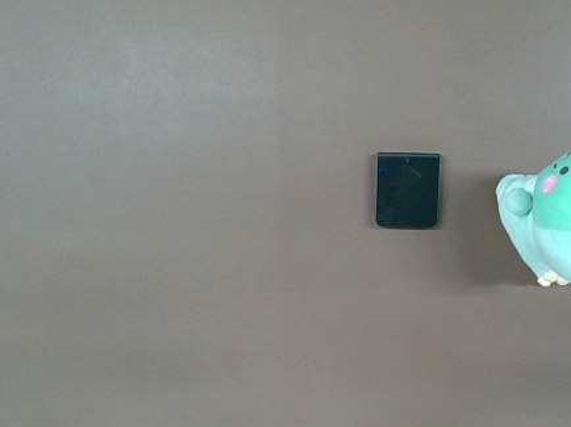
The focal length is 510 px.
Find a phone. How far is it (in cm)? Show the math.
Pixel: (407, 191)
Opposite edges: (406, 229), (409, 153)
Size in pixels = √((409 − 406)² + (229 − 153)²) = 76 px
Actual size ≈ 8.7 cm
Depth = focal length × actual size ÷ size in pixels = 510 × 8.7 ÷ 76 = 58.4 cm
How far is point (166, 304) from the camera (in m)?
0.64
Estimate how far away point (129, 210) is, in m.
0.61
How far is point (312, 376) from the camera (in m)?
0.65
